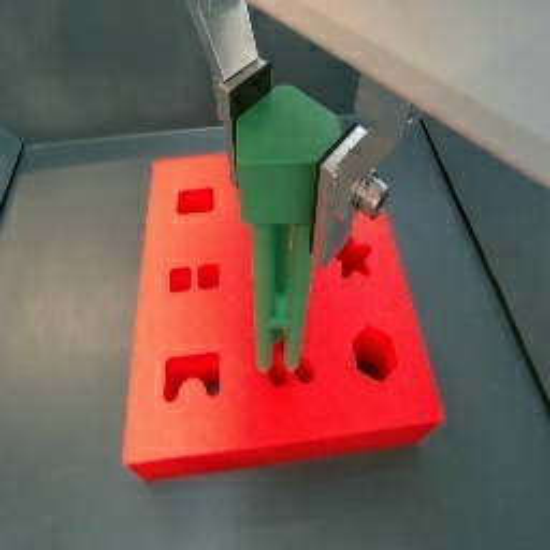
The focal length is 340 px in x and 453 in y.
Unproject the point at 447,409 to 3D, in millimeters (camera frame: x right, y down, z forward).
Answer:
(157, 89, 292)

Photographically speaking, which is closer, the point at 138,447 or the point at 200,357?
the point at 138,447

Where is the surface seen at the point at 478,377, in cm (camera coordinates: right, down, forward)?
(19.2, 7.0, 30.5)

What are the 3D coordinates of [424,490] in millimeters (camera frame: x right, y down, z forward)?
(123, 129, 263)

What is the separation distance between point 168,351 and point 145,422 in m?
0.042

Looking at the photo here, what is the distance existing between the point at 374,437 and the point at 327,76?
33.6cm

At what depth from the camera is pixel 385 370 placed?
0.910ft

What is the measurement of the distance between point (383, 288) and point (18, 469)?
1.045 ft

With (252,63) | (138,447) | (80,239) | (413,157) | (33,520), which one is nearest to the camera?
(252,63)

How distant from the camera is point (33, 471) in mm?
266

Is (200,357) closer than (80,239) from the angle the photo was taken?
Yes

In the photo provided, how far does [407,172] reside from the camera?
0.418 meters

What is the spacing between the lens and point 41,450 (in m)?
0.273

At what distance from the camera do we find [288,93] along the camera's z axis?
0.149m

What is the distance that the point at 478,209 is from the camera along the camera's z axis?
371 mm

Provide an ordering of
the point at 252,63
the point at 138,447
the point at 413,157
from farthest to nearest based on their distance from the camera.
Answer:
1. the point at 413,157
2. the point at 138,447
3. the point at 252,63

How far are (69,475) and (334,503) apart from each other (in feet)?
0.689

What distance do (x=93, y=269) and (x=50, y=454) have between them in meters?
0.138

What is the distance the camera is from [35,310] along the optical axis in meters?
0.328

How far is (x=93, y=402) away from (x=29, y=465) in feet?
0.184

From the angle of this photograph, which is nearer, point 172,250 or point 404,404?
point 404,404

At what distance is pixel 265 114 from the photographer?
0.465 ft

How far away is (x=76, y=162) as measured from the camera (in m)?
0.418
